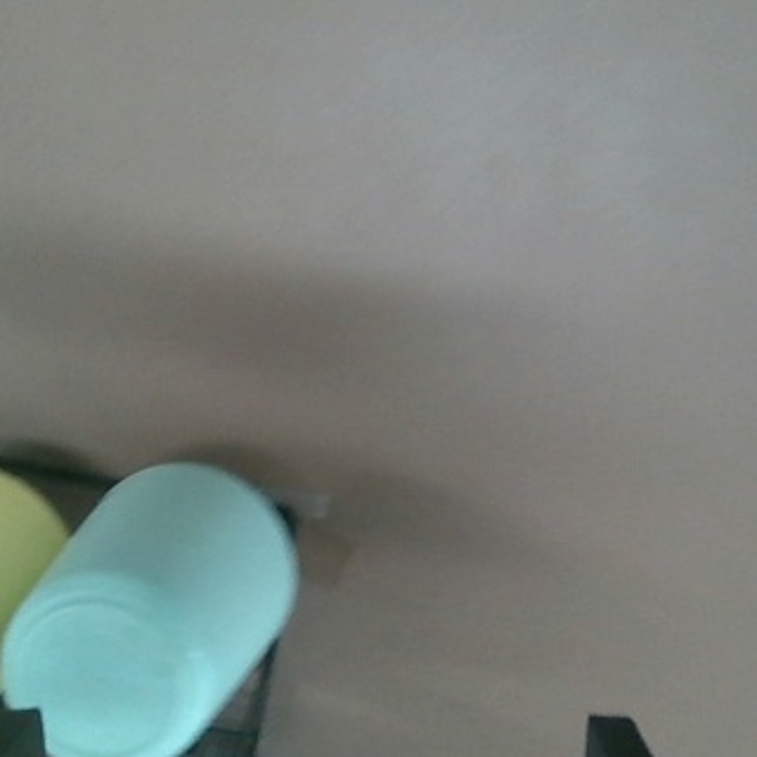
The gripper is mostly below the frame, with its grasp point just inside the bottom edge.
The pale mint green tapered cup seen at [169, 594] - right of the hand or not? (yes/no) no
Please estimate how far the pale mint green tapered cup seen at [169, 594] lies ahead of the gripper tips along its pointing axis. 8 centimeters
